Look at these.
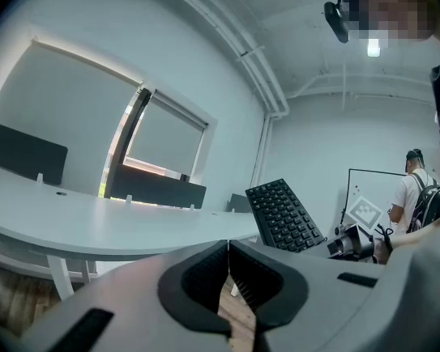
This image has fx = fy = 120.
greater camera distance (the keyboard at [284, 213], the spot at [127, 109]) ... The spot at [127, 109]
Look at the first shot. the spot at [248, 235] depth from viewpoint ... 66.1 centimeters
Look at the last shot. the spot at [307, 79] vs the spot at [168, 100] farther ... The spot at [307, 79]
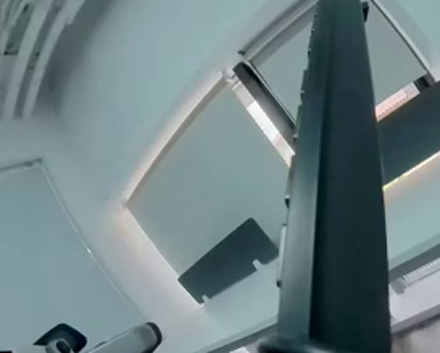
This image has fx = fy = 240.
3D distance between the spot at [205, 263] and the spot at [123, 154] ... 62.5 centimeters
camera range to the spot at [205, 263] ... 111.5 centimeters
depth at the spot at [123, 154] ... 122.8 centimeters
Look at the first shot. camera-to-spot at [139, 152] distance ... 71.0 centimeters
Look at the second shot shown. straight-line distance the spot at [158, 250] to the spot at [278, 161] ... 73.1 centimeters
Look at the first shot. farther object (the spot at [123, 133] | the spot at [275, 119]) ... The spot at [275, 119]
